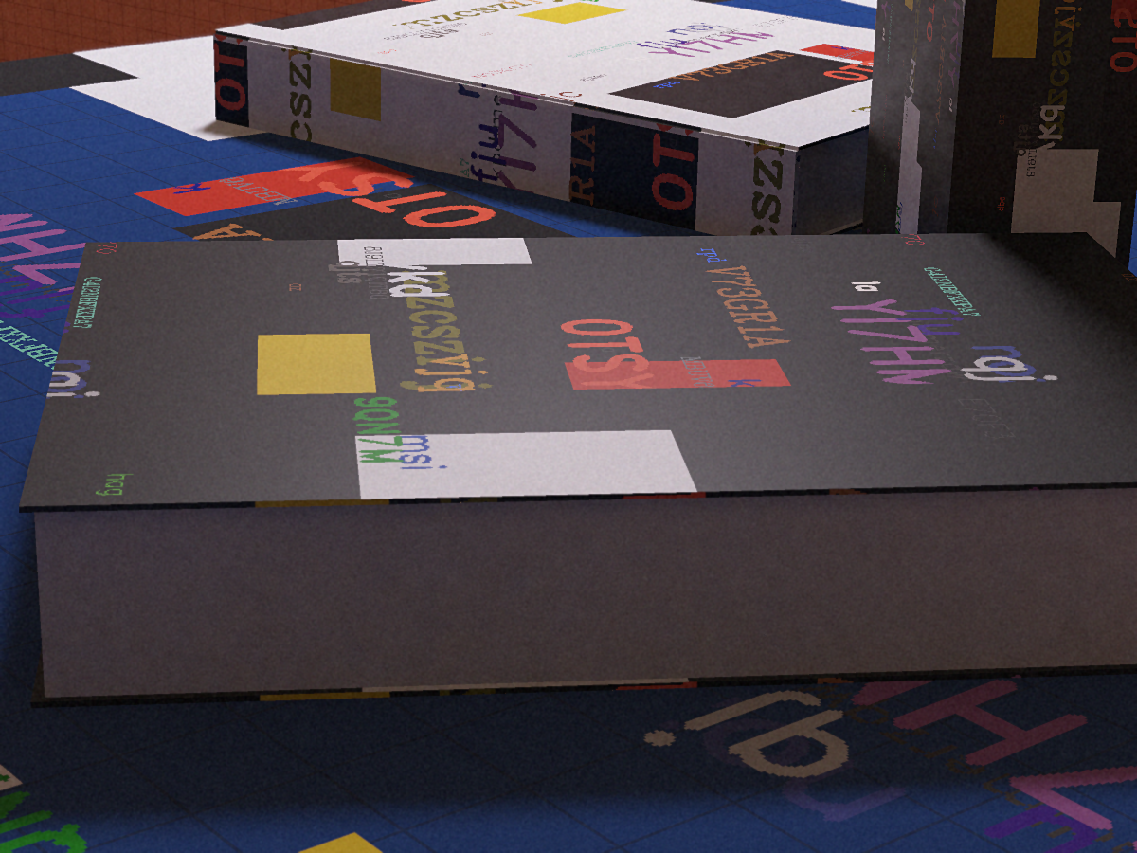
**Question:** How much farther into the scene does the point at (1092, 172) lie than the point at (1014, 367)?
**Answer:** 9.8cm

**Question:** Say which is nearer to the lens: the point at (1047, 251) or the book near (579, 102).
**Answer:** the point at (1047, 251)

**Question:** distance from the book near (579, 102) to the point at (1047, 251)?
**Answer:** 17.9cm

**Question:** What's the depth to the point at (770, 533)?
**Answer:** 37.6cm

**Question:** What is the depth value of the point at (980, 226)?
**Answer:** 53.0cm

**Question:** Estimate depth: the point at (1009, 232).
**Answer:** 53.1cm

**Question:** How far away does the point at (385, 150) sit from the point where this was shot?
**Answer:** 69.0cm

